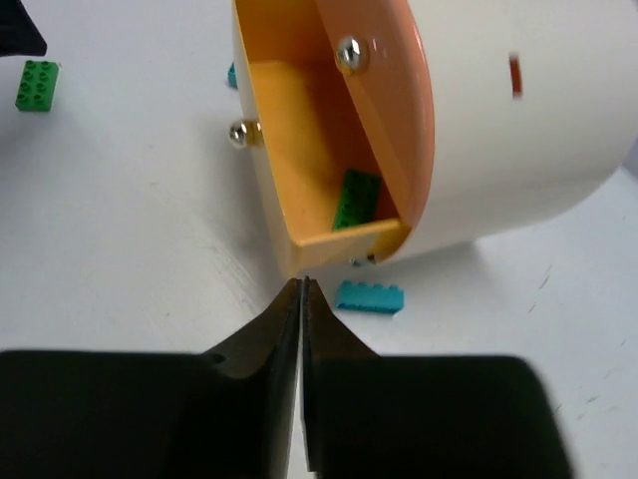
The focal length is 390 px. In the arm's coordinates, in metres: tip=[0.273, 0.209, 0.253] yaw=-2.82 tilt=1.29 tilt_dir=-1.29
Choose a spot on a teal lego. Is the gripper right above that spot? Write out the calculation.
Teal lego: pixel (370, 296)
Going straight down, the gripper lands at: (278, 362)
Offset right in the image ≈ 0.084 m
Offset up in the image ≈ 0.059 m
Image right, in the arm's axes = (cos(yaw), sin(yaw)) = (cos(-2.82), sin(-2.82)) = (-0.949, -0.316)
Image up, in the arm's axes = (-sin(yaw), cos(yaw)) = (0.316, -0.949)
Move = offset right · image right + offset up · image up = 0.084 · (-0.949, -0.316) + 0.059 · (0.316, -0.949) = (-0.061, -0.083) m
Target = tip + move = (0.273, 0.209) + (-0.061, -0.083) = (0.212, 0.126) m
Distance to move = √((-0.061)² + (-0.083)²) = 0.103 m
Lined up (within 0.02 m)? 0.103 ≥ 0.02, so no
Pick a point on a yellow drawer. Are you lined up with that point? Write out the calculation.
Yellow drawer: pixel (285, 150)
Going straight down, the gripper lands at: (278, 362)
Offset right in the image ≈ -0.006 m
Offset up in the image ≈ 0.165 m
Image right, in the arm's axes = (cos(yaw), sin(yaw)) = (cos(-2.82), sin(-2.82)) = (-0.949, -0.316)
Image up, in the arm's axes = (-sin(yaw), cos(yaw)) = (0.316, -0.949)
Move = offset right · image right + offset up · image up = -0.006 · (-0.949, -0.316) + 0.165 · (0.316, -0.949) = (0.058, -0.155) m
Target = tip + move = (0.273, 0.209) + (0.058, -0.155) = (0.331, 0.054) m
Distance to move = √(0.058² + (-0.155)²) = 0.165 m
Lined up (within 0.02 m)? 0.165 ≥ 0.02, so no
